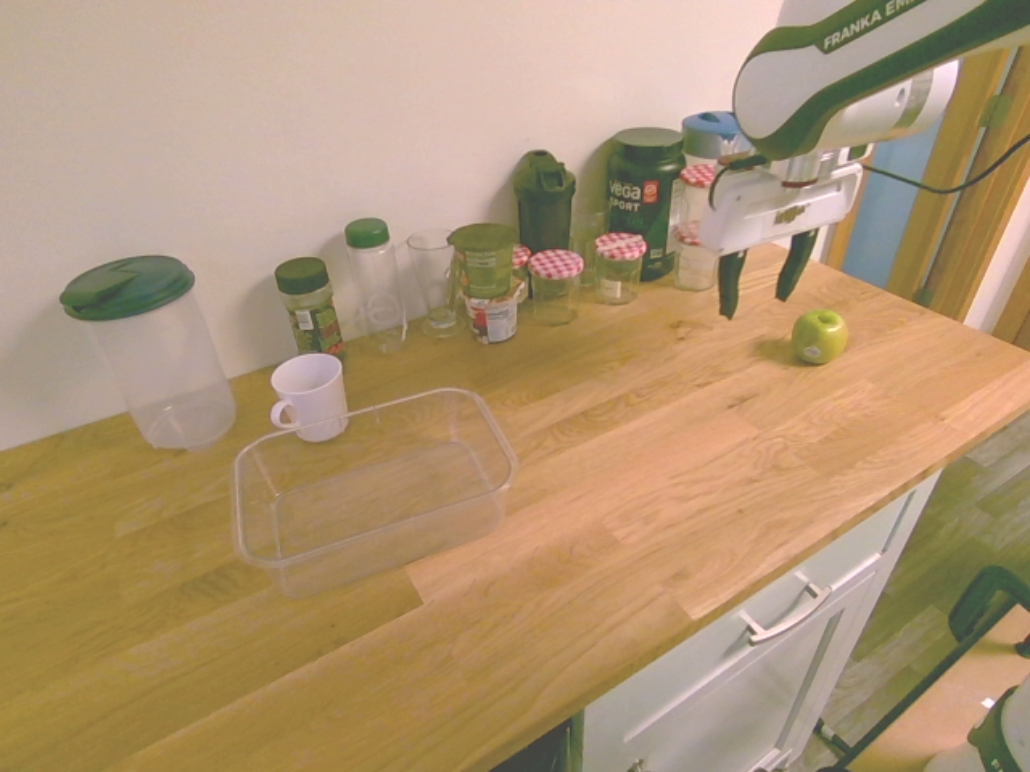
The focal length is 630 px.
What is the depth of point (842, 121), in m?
0.49
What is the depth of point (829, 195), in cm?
69.4
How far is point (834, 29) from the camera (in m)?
0.44
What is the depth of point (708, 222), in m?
0.66
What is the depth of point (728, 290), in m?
0.73
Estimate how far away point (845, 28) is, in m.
0.43
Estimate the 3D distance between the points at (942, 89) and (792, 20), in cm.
14.5
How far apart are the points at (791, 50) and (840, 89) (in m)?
0.06
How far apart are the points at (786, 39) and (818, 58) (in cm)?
3.8
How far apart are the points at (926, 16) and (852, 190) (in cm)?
33.9
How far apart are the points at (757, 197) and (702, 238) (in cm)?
6.6
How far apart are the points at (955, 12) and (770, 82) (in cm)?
13.5
